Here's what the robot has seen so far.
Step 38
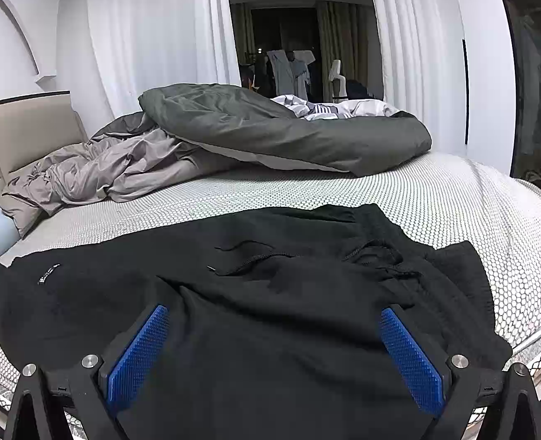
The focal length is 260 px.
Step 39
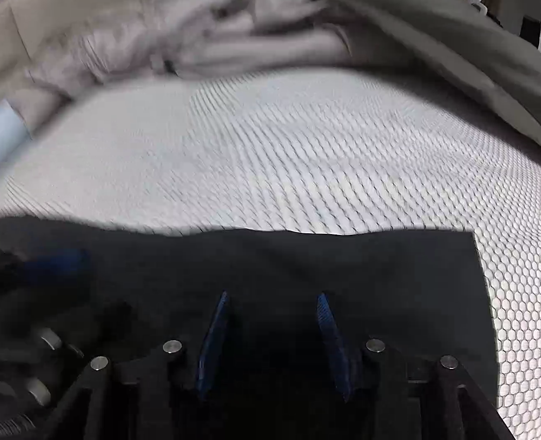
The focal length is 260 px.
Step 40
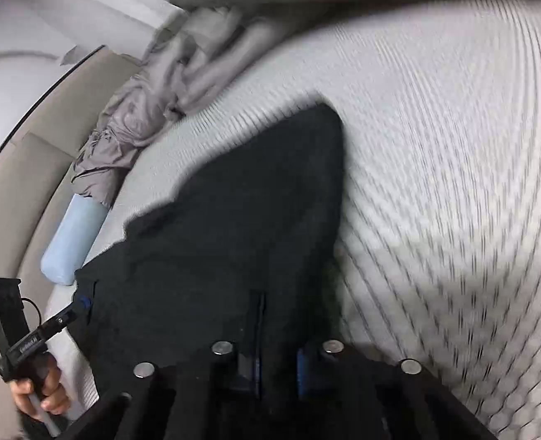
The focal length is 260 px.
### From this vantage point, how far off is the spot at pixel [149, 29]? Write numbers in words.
fifty-one inches

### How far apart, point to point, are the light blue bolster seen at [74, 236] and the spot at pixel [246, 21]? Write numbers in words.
thirty-four inches

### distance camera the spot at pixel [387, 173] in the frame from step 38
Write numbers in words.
twenty-six inches

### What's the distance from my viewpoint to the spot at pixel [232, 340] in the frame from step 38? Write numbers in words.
seven inches

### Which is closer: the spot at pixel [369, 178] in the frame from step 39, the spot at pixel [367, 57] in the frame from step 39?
the spot at pixel [369, 178] in the frame from step 39

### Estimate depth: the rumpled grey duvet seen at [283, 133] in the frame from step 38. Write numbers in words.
twenty-five inches

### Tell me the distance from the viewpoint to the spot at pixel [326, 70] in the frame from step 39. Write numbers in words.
thirteen inches

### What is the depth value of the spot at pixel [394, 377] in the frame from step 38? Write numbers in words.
five inches

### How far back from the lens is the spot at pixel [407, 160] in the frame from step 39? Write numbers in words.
eight inches

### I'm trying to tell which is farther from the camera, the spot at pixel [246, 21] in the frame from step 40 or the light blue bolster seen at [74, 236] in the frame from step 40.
the light blue bolster seen at [74, 236] in the frame from step 40

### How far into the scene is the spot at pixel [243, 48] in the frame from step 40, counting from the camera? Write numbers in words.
seventeen inches

